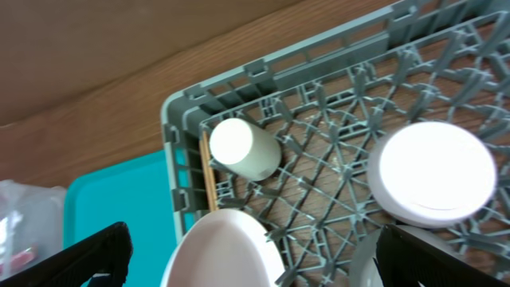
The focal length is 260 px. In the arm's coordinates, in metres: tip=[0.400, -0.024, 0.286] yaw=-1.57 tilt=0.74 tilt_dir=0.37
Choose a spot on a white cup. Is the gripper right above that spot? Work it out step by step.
White cup: pixel (245, 147)
Where the gripper would land: (317, 216)
Offset right in the image ≈ -0.070 m
Offset up in the image ≈ 0.079 m
Image right, in the arm's axes = (cos(yaw), sin(yaw)) = (cos(-1.57), sin(-1.57)) = (0.001, -1.000)
Image up, in the arm's axes = (-sin(yaw), cos(yaw)) = (1.000, 0.001)
Move = offset right · image right + offset up · image up = -0.070 · (0.001, -1.000) + 0.079 · (1.000, 0.001) = (0.079, 0.070) m
New position = tip + move = (0.400, -0.024) + (0.079, 0.070) = (0.479, 0.046) m
Length of the move = √(0.079² + 0.070²) = 0.106 m
Lined up (within 0.02 m)? 0.106 ≥ 0.02, so no
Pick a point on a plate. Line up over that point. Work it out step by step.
Plate: pixel (225, 256)
Where the gripper would land: (317, 216)
Offset right in the image ≈ -0.095 m
Offset up in the image ≈ -0.042 m
Image right, in the arm's axes = (cos(yaw), sin(yaw)) = (cos(-1.57), sin(-1.57)) = (0.001, -1.000)
Image up, in the arm's axes = (-sin(yaw), cos(yaw)) = (1.000, 0.001)
Move = offset right · image right + offset up · image up = -0.095 · (0.001, -1.000) + (-0.042) · (1.000, 0.001) = (-0.042, 0.095) m
New position = tip + move = (0.400, -0.024) + (-0.042, 0.095) = (0.358, 0.071) m
Length of the move = √((-0.042)² + 0.095²) = 0.104 m
Lined up to begin with (within 0.02 m)? 0.104 ≥ 0.02, so no
